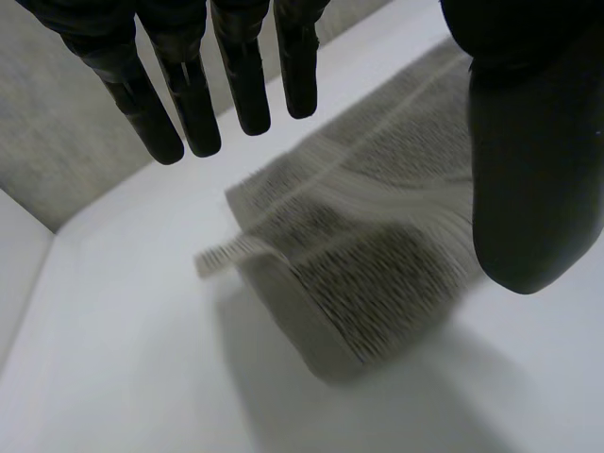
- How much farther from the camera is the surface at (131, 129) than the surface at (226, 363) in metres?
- The camera's distance to the surface at (131, 129) is greater than its distance to the surface at (226, 363) by 0.378 meters.
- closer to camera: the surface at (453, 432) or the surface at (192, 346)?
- From the camera's viewpoint, the closer of the surface at (453, 432) and the surface at (192, 346) is the surface at (453, 432).
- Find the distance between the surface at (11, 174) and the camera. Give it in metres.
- The surface at (11, 174) has a depth from the camera of 0.535 meters.
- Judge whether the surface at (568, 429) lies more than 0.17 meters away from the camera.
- No.
